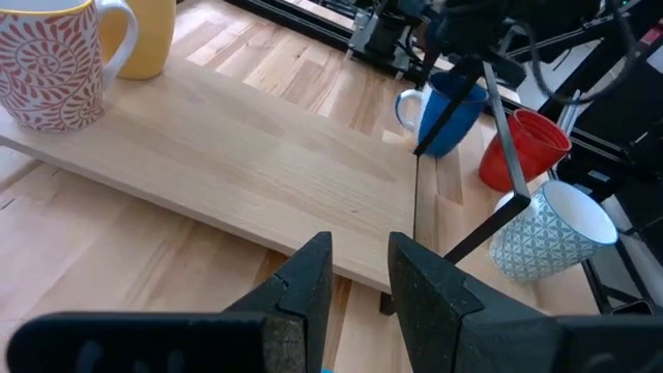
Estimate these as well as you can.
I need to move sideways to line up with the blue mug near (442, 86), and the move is 13.7 cm right.
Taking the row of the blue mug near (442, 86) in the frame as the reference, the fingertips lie below it.
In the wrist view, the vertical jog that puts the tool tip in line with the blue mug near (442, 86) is 3.2 cm up.
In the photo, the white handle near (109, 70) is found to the left of the gripper.
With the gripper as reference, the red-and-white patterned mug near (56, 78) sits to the left.
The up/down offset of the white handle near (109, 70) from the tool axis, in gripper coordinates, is 5.4 cm up.
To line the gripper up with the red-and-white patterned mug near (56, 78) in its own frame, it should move 21.1 cm left and 4.9 cm up.
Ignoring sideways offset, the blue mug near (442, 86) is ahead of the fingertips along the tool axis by 38.2 cm.
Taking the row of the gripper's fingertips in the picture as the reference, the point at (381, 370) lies below it.
